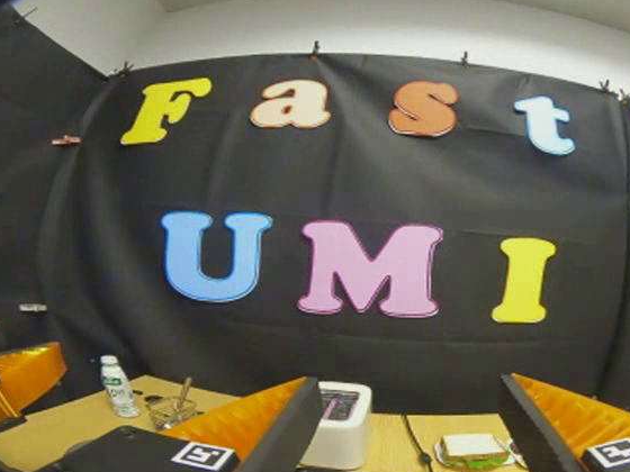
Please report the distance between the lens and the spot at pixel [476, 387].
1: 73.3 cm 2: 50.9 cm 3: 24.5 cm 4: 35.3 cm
1
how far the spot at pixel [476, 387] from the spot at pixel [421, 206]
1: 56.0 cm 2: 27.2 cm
1
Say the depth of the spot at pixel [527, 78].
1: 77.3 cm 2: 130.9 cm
1
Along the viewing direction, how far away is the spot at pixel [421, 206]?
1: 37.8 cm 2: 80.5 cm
2
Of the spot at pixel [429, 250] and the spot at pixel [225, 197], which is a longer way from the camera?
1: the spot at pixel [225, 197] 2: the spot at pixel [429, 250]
1
